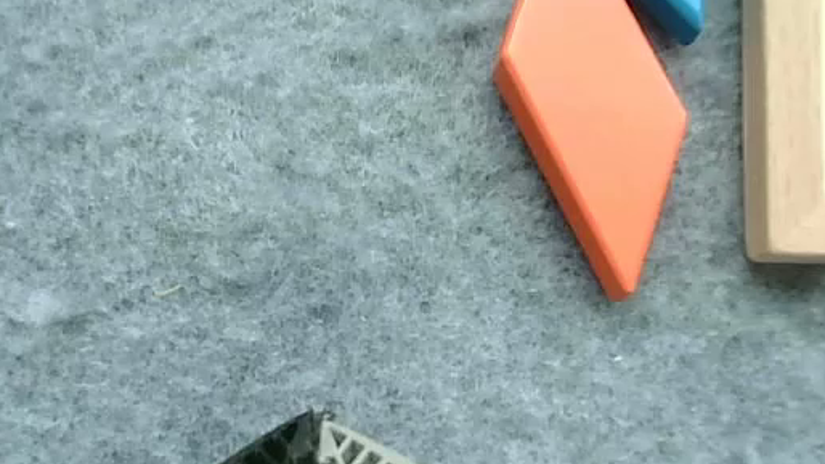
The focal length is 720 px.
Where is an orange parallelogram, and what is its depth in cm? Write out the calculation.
Location: (599, 111)
Edge pixels: (530, 146), (665, 76)
Size in pixels = √((665 - 530)² + (146 - 76)²) = 152 px
Actual size ≈ 2.6 cm
Depth = focal length · actual size / size in pixels = 720 · 2.6 / 152 = 12.3 cm
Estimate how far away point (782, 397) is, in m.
0.128
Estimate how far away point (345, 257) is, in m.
0.136
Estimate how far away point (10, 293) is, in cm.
14.1
